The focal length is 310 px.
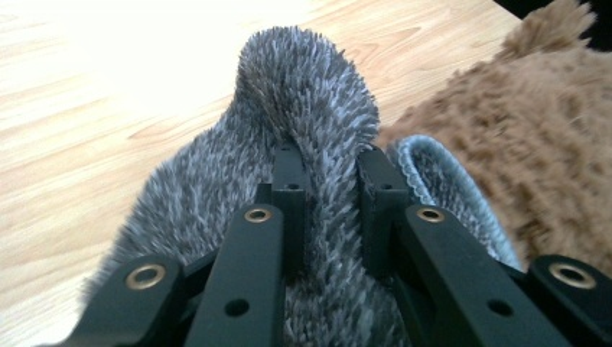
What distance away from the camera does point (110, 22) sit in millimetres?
288

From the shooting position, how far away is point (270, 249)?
65 mm

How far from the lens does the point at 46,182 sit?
203 mm

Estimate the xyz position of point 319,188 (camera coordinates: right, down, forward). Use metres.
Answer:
(0.004, 0.005, 0.097)

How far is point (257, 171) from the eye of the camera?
13.4 centimetres

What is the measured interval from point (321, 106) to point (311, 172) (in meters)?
0.03

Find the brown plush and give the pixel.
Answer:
[520, 123]

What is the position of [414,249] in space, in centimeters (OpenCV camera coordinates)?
(2.4, 1.7, 7.0)

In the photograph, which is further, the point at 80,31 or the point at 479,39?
the point at 479,39

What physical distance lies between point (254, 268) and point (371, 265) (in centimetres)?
3.9

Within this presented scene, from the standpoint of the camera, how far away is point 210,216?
0.398 ft

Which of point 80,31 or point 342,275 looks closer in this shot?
point 342,275

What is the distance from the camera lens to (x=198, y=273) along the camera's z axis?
2.85 inches

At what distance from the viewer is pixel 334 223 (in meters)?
0.09

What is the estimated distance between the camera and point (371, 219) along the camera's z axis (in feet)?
0.28

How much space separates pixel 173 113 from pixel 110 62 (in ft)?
0.26

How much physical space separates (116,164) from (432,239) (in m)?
0.22
